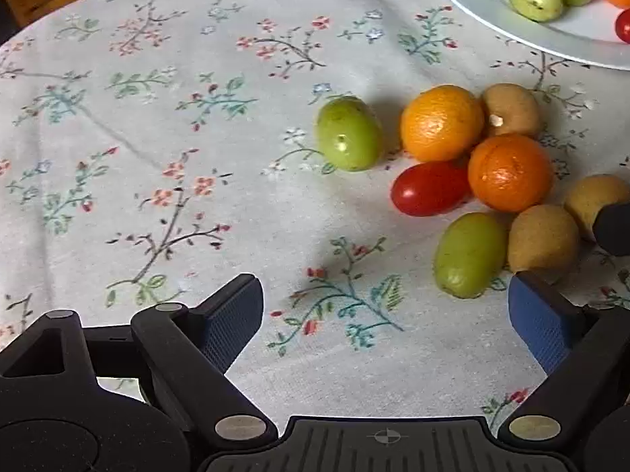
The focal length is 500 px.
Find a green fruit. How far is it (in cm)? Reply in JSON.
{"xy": [472, 253], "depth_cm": 16.5}
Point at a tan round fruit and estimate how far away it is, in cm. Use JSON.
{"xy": [595, 192], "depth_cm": 17.5}
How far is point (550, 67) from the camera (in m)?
0.25
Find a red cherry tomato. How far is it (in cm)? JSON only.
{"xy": [427, 189], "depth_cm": 18.7}
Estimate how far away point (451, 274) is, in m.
0.16
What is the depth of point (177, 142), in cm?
22.7
